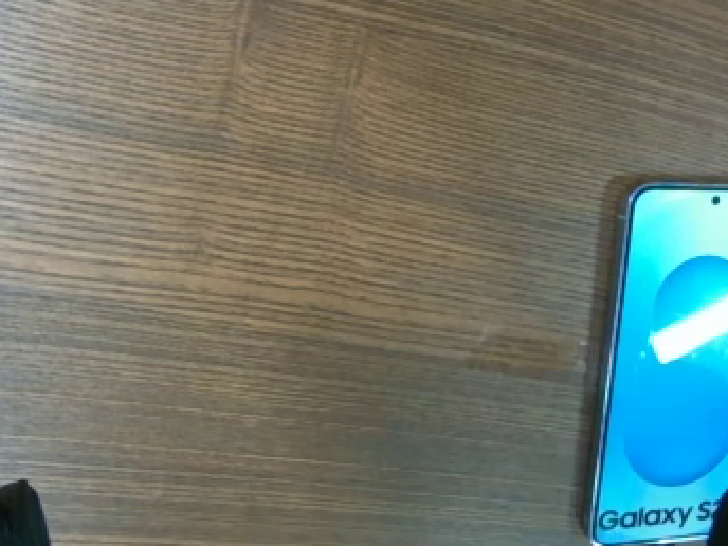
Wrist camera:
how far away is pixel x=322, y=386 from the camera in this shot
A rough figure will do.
24 centimeters

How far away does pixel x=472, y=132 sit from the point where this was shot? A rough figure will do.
23 centimeters

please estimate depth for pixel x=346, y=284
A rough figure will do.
23 centimeters

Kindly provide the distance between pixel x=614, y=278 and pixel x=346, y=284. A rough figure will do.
10 centimeters

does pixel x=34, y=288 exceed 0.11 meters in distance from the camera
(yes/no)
yes

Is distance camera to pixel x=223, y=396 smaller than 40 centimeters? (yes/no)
yes

